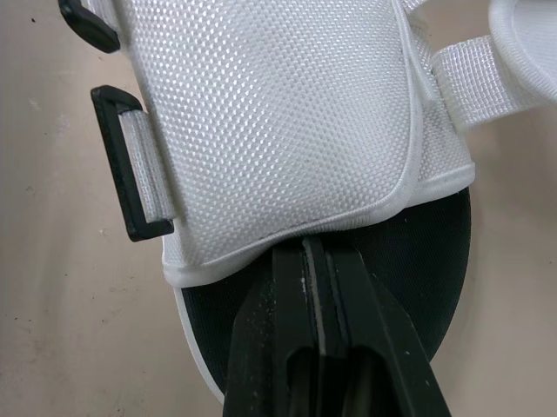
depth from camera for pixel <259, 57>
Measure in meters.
~0.075 meters

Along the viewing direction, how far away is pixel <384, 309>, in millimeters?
~64 millimeters

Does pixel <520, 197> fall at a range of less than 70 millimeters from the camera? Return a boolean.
false

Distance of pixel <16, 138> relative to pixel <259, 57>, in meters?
~0.092 meters

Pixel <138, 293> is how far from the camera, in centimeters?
~10.3 centimeters

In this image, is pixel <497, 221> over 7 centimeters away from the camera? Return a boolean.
true

